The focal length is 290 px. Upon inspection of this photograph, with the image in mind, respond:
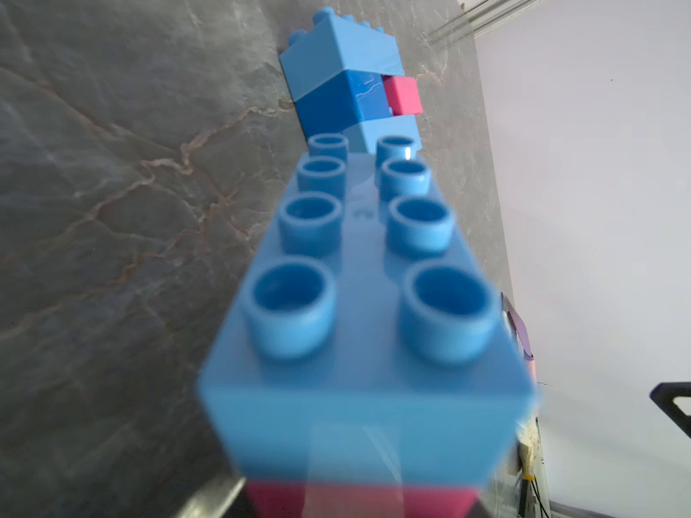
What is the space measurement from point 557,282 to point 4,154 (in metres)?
0.687

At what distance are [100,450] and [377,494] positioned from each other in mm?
70

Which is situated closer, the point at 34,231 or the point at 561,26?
the point at 34,231

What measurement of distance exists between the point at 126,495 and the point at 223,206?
8.0cm

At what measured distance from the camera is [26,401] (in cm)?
6.3

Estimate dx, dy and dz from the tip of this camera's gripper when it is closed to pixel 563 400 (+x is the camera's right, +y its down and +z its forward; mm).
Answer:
(442, 219, 497)

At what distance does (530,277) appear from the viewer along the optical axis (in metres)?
0.571

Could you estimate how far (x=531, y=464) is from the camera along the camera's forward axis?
446mm

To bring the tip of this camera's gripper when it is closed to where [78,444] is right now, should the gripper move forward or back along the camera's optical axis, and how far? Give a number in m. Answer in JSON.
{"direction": "back", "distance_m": 0.027}

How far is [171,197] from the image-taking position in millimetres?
90

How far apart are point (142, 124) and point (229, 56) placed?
47mm

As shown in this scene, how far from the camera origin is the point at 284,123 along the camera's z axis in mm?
131

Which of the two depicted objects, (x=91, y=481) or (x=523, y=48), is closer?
(x=91, y=481)

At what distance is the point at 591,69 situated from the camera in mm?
481

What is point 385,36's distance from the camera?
5.88 inches

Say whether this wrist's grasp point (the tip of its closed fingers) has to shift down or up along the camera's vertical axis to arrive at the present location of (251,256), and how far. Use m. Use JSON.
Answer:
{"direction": "up", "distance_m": 0.050}

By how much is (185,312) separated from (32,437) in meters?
0.039

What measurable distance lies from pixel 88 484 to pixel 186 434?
0.073 ft

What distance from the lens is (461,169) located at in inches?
14.19

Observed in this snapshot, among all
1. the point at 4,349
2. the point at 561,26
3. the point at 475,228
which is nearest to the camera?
the point at 4,349

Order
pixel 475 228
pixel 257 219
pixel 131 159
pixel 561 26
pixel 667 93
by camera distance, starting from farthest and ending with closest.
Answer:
pixel 561 26, pixel 667 93, pixel 475 228, pixel 257 219, pixel 131 159

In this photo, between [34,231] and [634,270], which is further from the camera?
[634,270]

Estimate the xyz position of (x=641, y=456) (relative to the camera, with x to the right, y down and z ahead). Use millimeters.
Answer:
(557, 348, 549)

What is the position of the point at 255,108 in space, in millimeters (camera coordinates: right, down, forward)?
(-37, -58, 119)

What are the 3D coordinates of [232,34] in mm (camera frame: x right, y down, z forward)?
(-44, -83, 113)

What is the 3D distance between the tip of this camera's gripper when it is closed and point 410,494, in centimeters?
5.0

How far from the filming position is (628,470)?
22.05 inches
